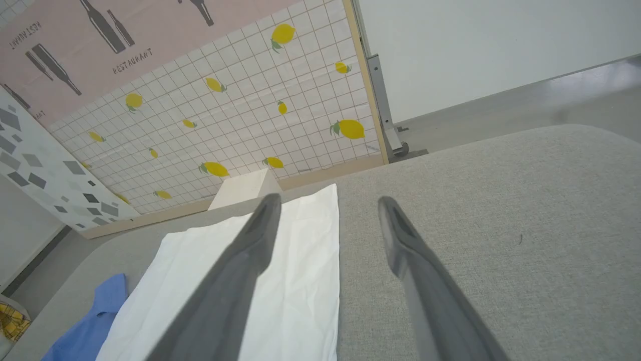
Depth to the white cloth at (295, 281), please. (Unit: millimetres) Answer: 288 mm
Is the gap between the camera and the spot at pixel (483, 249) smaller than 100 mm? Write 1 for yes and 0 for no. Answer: 0
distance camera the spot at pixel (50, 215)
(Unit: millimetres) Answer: 1517 mm
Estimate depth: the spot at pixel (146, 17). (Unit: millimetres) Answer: 666 mm
